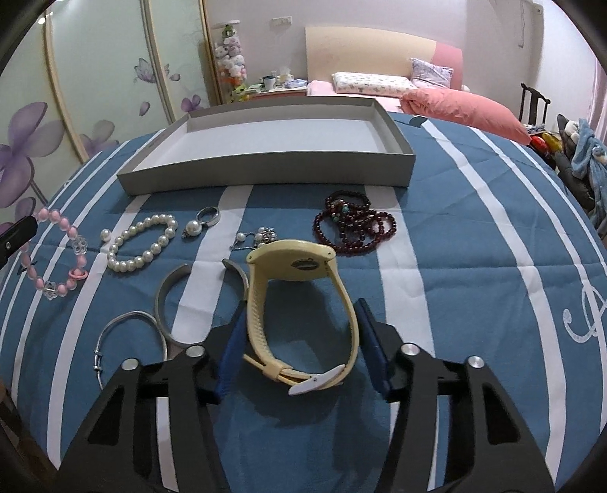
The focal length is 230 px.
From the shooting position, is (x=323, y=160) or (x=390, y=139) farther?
(x=390, y=139)

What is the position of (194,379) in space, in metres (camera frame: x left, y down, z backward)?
(0.034, 0.041, -0.058)

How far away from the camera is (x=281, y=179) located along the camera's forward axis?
0.676 feet

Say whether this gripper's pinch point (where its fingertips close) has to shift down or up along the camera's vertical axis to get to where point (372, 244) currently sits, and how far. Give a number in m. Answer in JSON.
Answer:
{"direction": "up", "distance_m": 0.038}

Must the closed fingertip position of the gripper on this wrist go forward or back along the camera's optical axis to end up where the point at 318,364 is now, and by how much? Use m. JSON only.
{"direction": "back", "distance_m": 0.018}

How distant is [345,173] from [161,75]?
5.297ft

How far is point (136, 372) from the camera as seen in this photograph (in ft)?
0.179

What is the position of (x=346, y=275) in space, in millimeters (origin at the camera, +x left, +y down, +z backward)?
(-27, 18, -145)

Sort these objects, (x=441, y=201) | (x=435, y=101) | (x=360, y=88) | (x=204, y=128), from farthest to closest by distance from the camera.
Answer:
(x=360, y=88)
(x=435, y=101)
(x=204, y=128)
(x=441, y=201)

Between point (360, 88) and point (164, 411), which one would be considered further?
point (360, 88)

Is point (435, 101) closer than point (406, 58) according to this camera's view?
Yes

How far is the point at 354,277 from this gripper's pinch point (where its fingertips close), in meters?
0.038

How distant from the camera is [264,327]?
0.126m

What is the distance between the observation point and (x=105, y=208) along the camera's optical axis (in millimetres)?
226

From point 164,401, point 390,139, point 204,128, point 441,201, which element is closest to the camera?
point 164,401

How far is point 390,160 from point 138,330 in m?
0.234

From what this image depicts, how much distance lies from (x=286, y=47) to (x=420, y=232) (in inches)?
86.75

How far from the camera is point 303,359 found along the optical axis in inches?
4.45

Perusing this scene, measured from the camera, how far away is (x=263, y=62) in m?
1.610

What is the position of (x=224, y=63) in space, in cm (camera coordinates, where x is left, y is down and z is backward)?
(67.6, -155.6, -146.3)

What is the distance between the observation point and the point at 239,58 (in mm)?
1456

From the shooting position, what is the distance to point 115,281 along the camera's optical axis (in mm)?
150

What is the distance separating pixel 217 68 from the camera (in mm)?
1530

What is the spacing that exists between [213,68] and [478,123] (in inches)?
83.80

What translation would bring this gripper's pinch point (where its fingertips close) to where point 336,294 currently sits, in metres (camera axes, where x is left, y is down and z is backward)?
(-0.019, -0.008, -0.008)

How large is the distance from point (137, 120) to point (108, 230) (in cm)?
127.5

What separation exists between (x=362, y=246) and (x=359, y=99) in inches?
11.09
